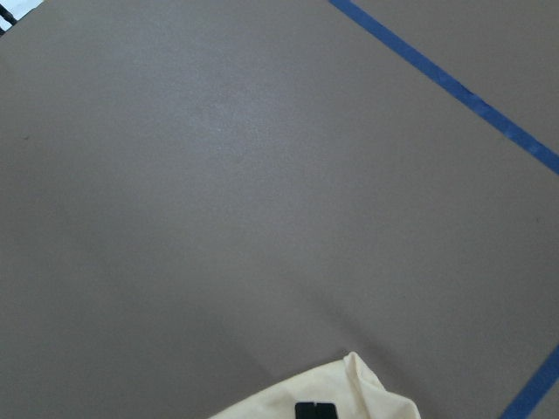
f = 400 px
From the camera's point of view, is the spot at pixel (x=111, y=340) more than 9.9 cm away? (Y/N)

Y

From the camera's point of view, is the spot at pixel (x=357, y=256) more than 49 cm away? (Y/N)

N

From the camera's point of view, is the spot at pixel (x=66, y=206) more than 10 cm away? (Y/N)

Y

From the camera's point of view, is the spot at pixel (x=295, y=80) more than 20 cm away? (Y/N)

Y

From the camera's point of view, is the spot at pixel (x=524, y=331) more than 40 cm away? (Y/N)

N

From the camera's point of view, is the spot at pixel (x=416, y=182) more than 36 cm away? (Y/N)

N

